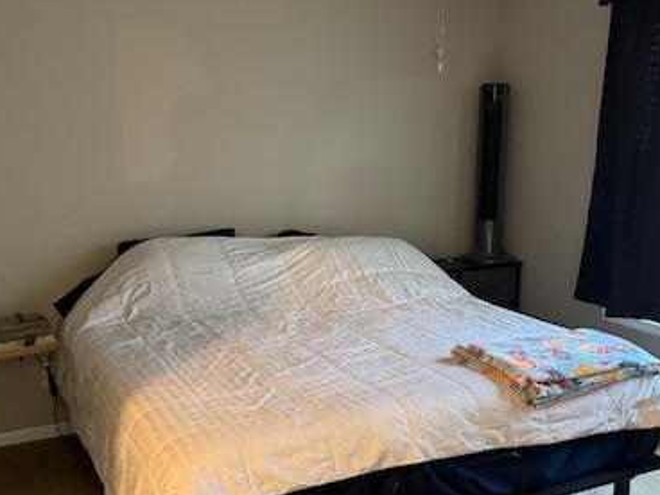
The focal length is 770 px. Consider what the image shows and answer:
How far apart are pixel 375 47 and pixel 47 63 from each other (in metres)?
1.72

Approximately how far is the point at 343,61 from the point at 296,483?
2.61 meters

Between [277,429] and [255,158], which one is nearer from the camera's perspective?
[277,429]

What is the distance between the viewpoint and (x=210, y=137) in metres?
3.87

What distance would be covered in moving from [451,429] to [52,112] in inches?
91.3

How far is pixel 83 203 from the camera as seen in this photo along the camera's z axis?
11.9 ft

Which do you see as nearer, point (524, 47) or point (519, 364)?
point (519, 364)

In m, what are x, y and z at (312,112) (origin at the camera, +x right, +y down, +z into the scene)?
(-0.09, -0.72, 4.11)

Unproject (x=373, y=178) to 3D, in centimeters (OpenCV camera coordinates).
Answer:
(25, -39, 433)

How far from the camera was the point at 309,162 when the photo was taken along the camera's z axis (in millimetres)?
4135

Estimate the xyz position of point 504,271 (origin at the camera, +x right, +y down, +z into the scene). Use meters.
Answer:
(1.01, 0.14, 4.49)

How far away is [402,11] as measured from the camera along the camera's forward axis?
428 cm

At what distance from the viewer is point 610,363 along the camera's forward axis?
2659 millimetres

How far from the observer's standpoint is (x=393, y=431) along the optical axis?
2.29 metres

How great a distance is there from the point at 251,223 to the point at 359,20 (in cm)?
124

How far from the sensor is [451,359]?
2.78m

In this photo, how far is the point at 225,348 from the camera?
2.92 m

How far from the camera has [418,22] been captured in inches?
170

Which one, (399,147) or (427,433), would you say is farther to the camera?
(399,147)

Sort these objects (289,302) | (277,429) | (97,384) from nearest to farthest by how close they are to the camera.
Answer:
(277,429), (97,384), (289,302)

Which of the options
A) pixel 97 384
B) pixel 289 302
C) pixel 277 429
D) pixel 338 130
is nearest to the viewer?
pixel 277 429

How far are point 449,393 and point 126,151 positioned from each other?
2.05m

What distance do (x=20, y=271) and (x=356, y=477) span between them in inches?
81.2
